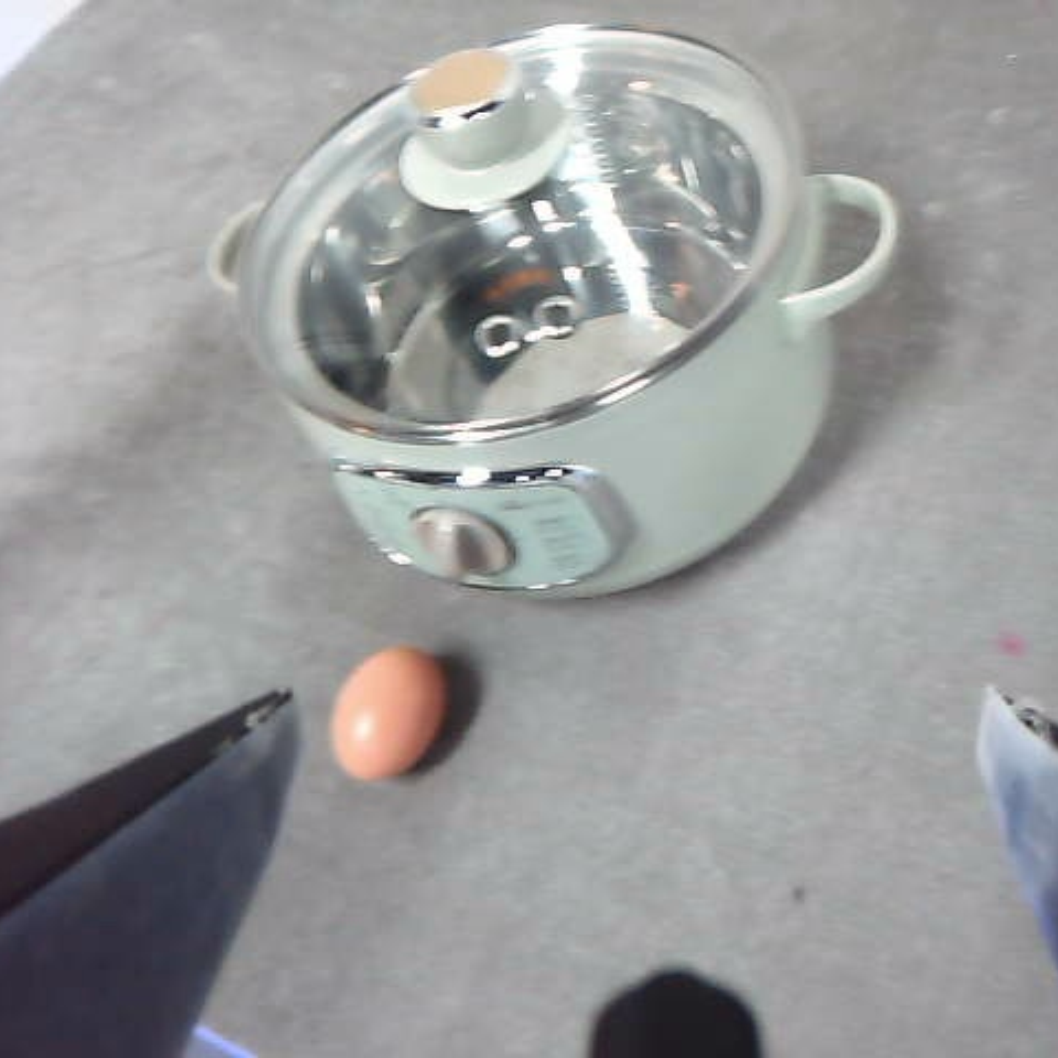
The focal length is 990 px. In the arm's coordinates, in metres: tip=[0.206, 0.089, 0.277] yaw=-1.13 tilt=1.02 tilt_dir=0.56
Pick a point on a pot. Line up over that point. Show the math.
Pot: pixel (668, 452)
Spot straight below the gripper: (799, 1051)
Error right in the picture ≈ -0.028 m
Error up in the picture ≈ 0.185 m
Picture right, in the arm's axes = (cos(yaw), sin(yaw)) = (cos(-1.13), sin(-1.13)) = (0.427, -0.904)
Picture up, in the arm's axes = (-sin(yaw), cos(yaw)) = (0.904, 0.427)
Move = error right * picture right + error up * picture up = -0.028 * (0.427, -0.904) + 0.185 * (0.904, 0.427) = (0.155, 0.104) m
Goal = tip + move = (0.206, 0.089) + (0.155, 0.104) = (0.361, 0.193) m
Distance to move = sqrt(0.155^2 + 0.104^2) = 0.187 m
Lined up to begin with (within 0.02 m)? 0.187 >= 0.02, so no
